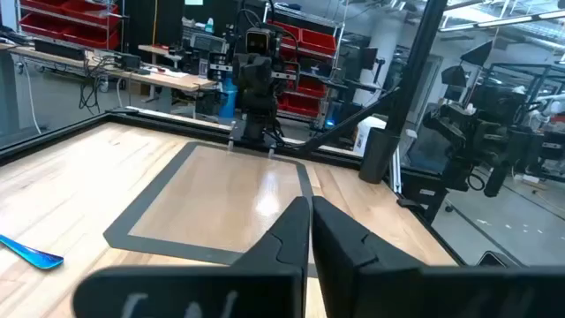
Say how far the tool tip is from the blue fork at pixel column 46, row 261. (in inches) about 12.6 inches
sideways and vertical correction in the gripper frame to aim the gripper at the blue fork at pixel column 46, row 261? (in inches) 9.9 inches left, 5.4 inches down
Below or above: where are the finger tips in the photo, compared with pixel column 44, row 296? above
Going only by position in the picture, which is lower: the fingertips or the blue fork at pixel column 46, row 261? the blue fork at pixel column 46, row 261
